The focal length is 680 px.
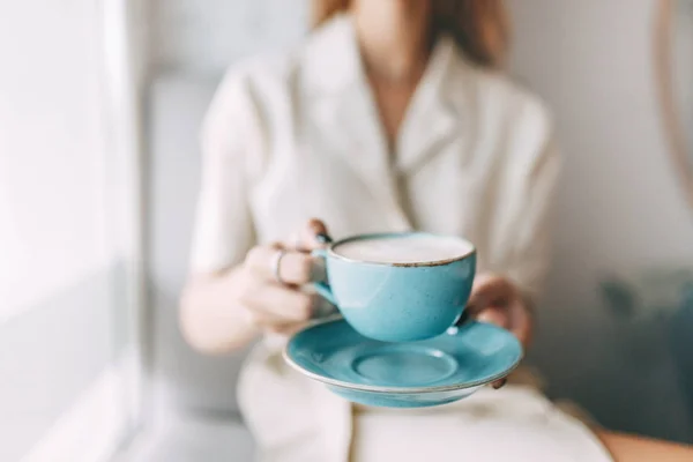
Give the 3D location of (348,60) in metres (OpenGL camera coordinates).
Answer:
(0.00, 0.20, -0.81)

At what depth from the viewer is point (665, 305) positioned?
1164 millimetres

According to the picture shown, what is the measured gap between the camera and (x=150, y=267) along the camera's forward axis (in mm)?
911

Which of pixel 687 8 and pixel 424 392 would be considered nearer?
pixel 424 392

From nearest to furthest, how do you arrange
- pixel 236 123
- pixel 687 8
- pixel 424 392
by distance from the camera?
pixel 424 392 < pixel 236 123 < pixel 687 8

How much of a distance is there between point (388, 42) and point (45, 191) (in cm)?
43

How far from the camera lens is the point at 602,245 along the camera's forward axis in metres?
1.18

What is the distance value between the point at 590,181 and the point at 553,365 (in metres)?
0.34

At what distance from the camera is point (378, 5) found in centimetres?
80

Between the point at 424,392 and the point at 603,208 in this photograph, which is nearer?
the point at 424,392

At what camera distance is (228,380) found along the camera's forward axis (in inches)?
35.5

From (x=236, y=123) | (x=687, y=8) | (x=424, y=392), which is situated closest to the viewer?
(x=424, y=392)

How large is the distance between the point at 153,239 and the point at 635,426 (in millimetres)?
895

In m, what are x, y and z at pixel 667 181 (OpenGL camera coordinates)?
(0.54, 0.08, -1.14)

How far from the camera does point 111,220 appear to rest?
90 centimetres

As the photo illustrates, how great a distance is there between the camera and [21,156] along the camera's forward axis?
63 centimetres

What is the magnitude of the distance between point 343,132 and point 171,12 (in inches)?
16.6

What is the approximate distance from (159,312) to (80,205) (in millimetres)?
185

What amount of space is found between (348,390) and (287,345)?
0.25ft

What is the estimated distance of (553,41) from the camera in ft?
3.64

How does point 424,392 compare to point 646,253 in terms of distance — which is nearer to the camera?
point 424,392

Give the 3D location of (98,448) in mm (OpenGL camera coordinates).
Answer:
(-307, -270, -841)

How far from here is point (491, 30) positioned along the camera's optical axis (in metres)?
0.94
